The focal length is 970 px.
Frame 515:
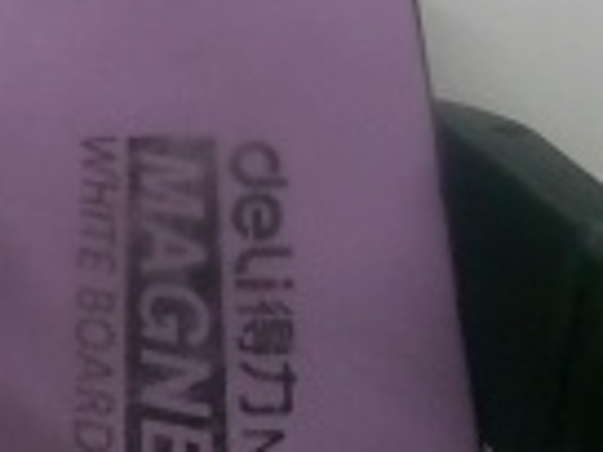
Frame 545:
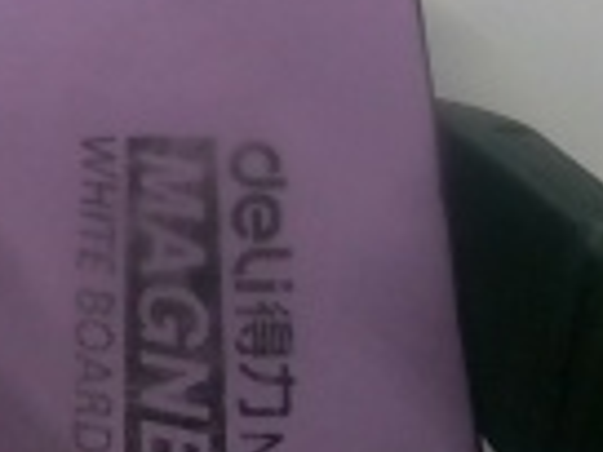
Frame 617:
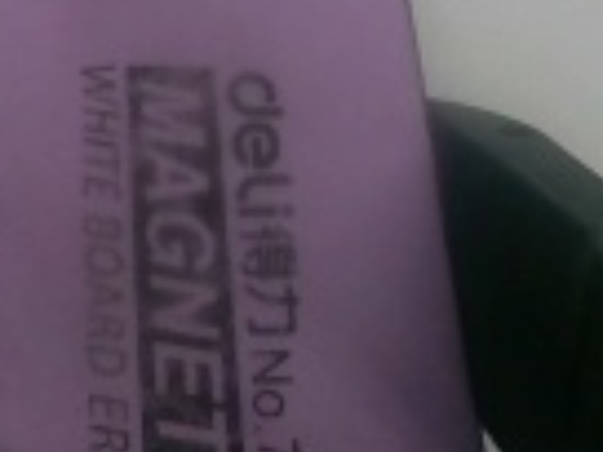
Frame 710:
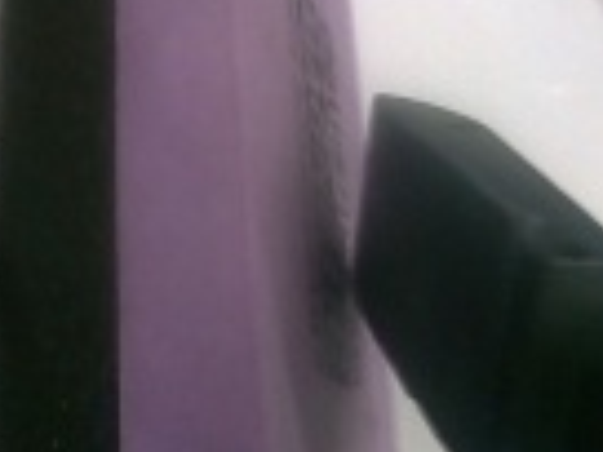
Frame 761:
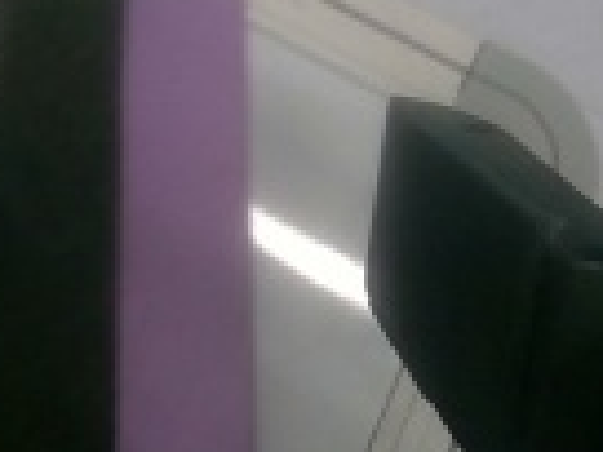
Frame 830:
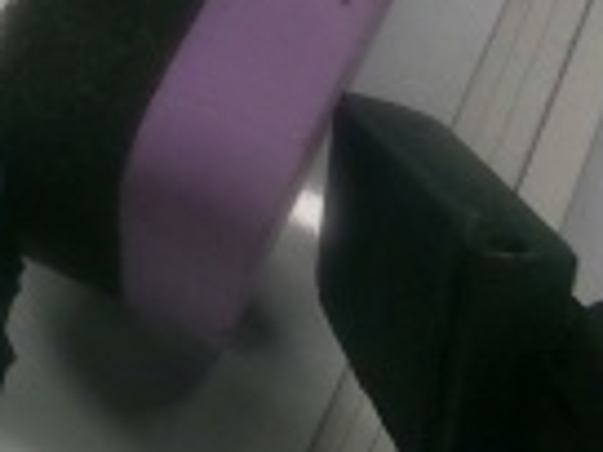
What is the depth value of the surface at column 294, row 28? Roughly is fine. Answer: 0.08 m
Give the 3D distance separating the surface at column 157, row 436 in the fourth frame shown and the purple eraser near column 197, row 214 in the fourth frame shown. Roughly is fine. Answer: 0.02 m
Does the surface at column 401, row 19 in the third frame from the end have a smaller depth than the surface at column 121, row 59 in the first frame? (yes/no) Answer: no
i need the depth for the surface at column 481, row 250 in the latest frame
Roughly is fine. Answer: 0.08 m
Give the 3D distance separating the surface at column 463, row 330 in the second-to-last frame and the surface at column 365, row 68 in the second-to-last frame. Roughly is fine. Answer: 0.08 m
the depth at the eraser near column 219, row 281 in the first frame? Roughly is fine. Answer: 0.09 m
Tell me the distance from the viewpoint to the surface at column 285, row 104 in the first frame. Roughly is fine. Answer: 0.09 m
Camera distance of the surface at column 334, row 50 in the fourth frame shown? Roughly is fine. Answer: 0.12 m
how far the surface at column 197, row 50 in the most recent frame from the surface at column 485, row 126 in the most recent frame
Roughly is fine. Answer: 0.07 m
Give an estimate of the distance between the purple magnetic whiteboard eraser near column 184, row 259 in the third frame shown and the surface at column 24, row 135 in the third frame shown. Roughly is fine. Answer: 0.02 m
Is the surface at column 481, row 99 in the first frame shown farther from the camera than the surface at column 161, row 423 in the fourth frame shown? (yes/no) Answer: yes
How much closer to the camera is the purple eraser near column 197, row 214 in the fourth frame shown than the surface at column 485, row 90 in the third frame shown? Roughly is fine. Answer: 0.06 m
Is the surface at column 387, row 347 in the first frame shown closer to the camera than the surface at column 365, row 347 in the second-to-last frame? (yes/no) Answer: yes
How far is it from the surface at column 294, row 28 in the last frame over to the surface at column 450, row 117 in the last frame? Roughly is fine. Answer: 0.06 m
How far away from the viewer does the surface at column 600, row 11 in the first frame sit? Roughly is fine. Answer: 0.14 m
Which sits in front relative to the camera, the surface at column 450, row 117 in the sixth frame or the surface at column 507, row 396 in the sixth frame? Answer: the surface at column 507, row 396 in the sixth frame
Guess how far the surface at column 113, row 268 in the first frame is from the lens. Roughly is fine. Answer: 0.09 m
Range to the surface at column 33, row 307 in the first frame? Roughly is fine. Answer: 0.08 m
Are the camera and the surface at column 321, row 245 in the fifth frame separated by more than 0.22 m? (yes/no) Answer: no
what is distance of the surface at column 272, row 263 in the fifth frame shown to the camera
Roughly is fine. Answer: 0.15 m
